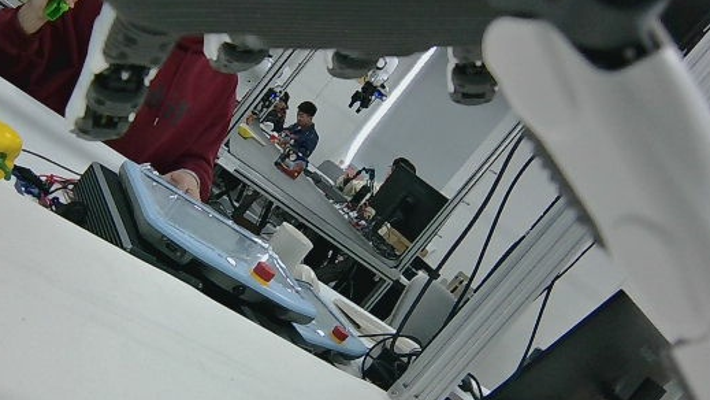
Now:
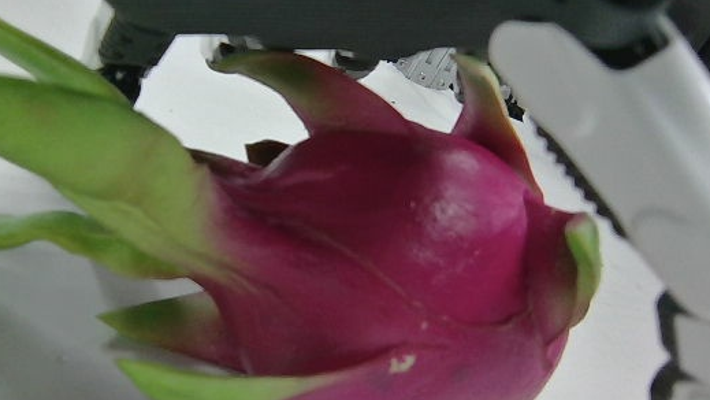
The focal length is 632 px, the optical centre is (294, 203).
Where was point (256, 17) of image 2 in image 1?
on the gripper
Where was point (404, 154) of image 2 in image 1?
out of view
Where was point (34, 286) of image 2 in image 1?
out of view
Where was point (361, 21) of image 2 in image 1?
on the gripper
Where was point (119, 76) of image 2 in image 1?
on the gripper
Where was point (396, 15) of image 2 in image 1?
on the gripper
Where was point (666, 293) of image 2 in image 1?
on the gripper
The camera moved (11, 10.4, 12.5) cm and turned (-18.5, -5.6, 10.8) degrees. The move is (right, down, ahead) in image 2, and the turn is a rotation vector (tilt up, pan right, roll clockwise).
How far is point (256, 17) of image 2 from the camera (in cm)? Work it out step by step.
In image 1: it moves with the camera, so can't triangulate
Depth ≈ 9.2 cm
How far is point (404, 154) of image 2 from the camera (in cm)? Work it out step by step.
In image 1: out of view, so can't triangulate
Depth ≈ 15.0 cm
